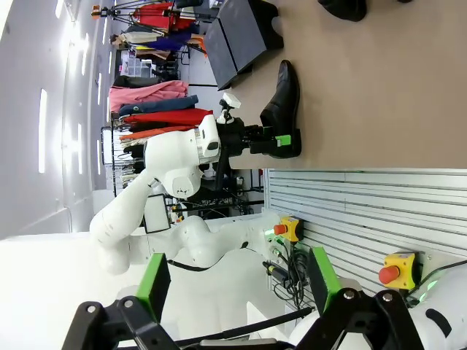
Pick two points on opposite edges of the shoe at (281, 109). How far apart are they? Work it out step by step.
True size ≈ 9.1 cm
Opposite edges: (263, 109), (297, 109)
Size in the image = 297 - 263 = 34 px
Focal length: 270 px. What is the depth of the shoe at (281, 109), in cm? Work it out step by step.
Depth = focal length × true size / size in the image = 270 × 9.1 / 34 = 72.3 cm
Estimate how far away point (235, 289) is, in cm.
212.5
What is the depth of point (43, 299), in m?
1.228
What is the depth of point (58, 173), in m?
3.376
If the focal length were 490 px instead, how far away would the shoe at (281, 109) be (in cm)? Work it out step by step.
Depth = focal length × true size / size in the image = 490 × 9.1 / 34 = 131.1 cm
